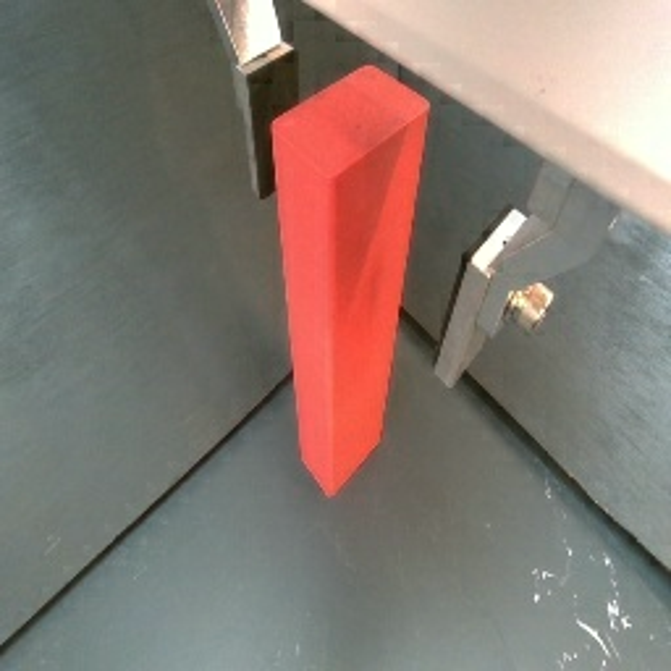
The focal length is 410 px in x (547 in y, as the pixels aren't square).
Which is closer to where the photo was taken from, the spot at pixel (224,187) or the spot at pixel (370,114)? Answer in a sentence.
Of the two, the spot at pixel (224,187) and the spot at pixel (370,114), the one nearest the camera is the spot at pixel (370,114).

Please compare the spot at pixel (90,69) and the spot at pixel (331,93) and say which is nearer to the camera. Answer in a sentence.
The spot at pixel (90,69) and the spot at pixel (331,93) differ in depth, and the closer of them is the spot at pixel (331,93).

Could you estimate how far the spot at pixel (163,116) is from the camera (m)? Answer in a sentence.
The estimated depth of the spot at pixel (163,116) from the camera is 0.205 metres.

